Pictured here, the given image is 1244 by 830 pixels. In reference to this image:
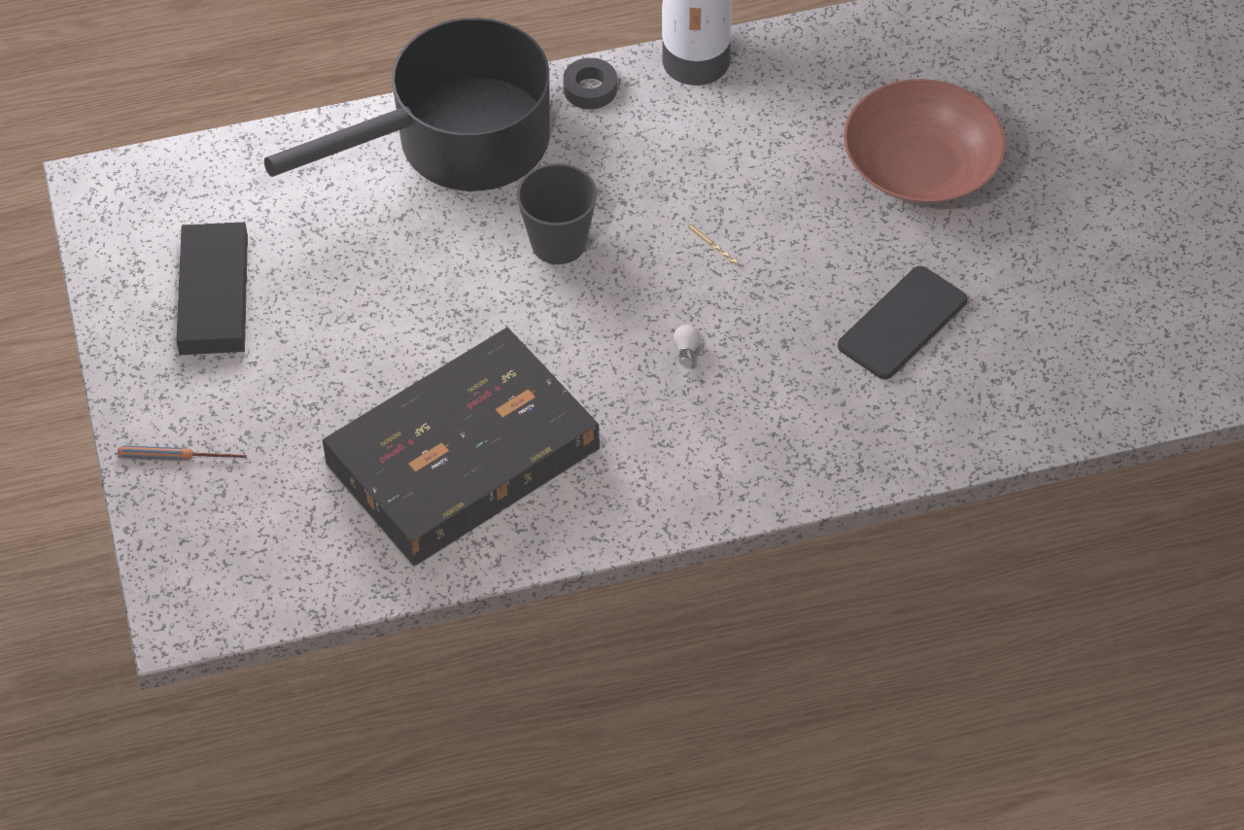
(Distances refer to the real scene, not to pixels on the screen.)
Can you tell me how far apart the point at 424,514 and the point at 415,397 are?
5.61 inches

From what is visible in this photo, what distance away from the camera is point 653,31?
3971mm

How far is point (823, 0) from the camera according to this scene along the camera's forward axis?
157.65 inches

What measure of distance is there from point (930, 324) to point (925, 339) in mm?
21

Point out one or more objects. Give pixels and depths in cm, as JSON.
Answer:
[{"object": "cup", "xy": [557, 211], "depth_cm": 295.9}]

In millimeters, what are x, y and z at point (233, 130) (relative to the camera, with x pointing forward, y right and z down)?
(3052, -429, -314)

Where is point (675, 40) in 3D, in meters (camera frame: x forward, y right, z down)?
(3.038, 0.059, -0.412)

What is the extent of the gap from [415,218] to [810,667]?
0.788m

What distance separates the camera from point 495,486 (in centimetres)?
272.2

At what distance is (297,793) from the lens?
3.268m

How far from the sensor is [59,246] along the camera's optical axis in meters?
2.959

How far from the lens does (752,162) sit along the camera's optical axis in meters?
3.020

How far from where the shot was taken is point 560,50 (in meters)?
3.952

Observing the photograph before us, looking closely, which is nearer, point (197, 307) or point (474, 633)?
point (197, 307)

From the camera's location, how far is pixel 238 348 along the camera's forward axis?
287.0 centimetres

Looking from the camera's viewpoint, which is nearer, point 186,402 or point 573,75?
point 186,402

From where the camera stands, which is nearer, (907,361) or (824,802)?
(907,361)

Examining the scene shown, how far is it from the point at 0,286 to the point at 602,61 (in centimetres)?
105.1
